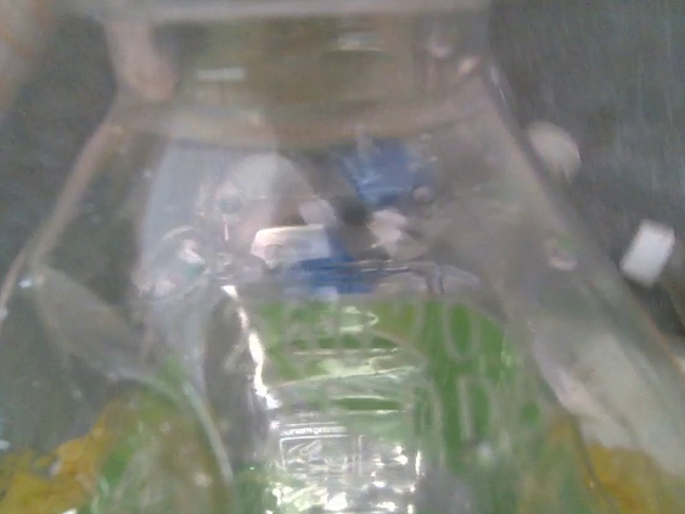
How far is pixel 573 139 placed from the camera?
1.107 feet

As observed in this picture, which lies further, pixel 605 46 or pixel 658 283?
pixel 605 46

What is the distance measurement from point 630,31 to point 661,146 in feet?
0.33

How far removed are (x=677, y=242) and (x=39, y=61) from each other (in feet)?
2.14

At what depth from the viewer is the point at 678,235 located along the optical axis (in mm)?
298

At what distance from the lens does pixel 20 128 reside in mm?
522

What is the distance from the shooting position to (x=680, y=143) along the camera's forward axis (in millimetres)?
315

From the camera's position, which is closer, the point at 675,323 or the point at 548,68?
the point at 675,323

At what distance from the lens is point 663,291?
0.29m

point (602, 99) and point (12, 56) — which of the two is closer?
point (602, 99)

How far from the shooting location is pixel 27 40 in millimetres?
573

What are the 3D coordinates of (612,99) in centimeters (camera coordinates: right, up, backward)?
(19.4, 11.3, -33.9)

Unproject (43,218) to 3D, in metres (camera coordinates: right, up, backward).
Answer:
(-0.296, 0.038, -0.465)

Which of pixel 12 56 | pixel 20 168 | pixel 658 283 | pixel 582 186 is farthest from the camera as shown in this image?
pixel 12 56

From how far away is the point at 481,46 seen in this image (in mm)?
376

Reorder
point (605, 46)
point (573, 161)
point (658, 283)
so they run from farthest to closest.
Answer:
1. point (605, 46)
2. point (573, 161)
3. point (658, 283)

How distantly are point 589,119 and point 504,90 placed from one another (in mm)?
66

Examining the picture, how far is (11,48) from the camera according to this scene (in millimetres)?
611

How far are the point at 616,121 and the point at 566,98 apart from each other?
0.04 m

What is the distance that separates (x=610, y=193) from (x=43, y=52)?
2.029 feet

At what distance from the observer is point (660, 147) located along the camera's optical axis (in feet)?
1.04

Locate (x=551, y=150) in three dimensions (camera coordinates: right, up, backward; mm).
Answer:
(129, 66, -292)

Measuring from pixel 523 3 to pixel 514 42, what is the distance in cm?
4.0
